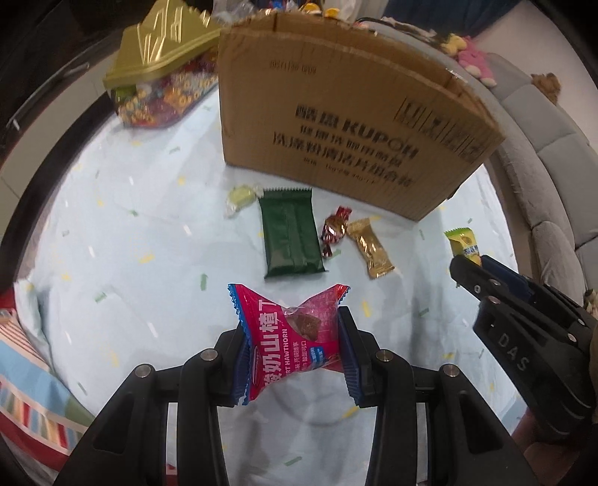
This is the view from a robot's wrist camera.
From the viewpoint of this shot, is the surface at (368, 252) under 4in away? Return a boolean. false
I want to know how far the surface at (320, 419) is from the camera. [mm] 150mm
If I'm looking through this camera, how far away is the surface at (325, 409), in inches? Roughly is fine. 6in
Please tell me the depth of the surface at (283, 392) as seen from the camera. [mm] 156mm
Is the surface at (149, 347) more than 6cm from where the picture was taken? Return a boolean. true
